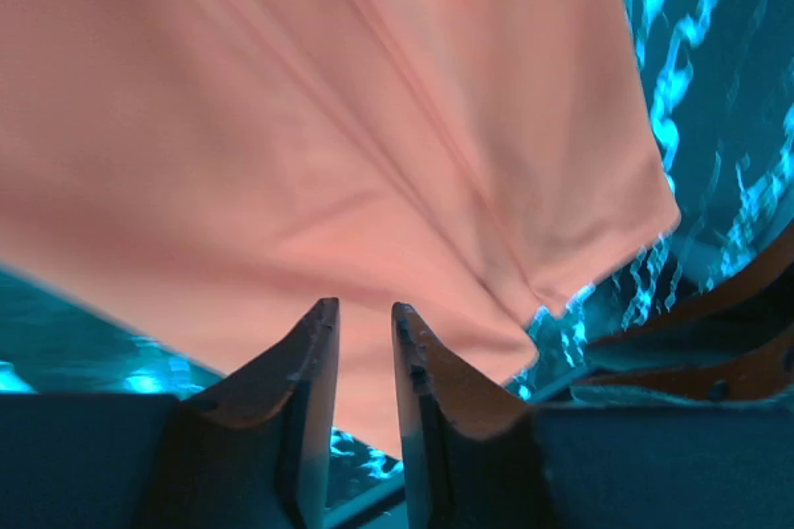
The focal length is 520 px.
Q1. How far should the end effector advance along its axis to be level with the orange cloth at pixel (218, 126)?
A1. Close to 55 mm.

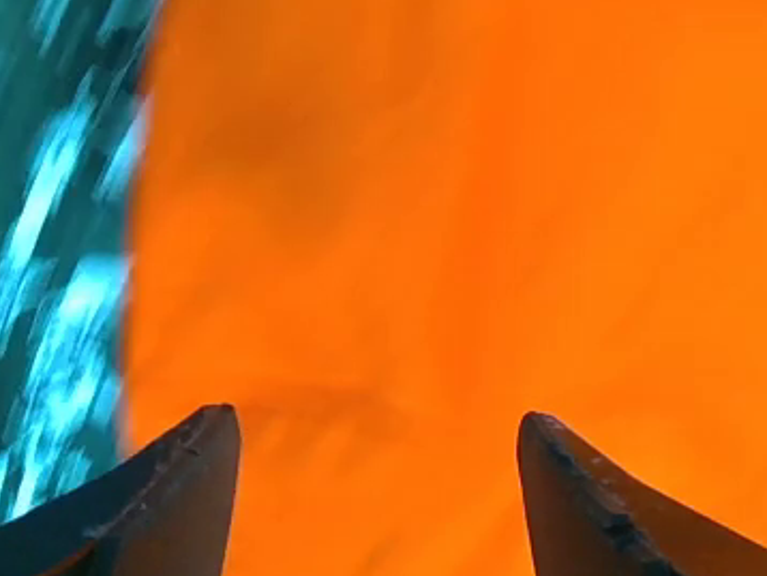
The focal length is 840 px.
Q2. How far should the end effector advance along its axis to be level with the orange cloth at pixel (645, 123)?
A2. Close to 122 mm.

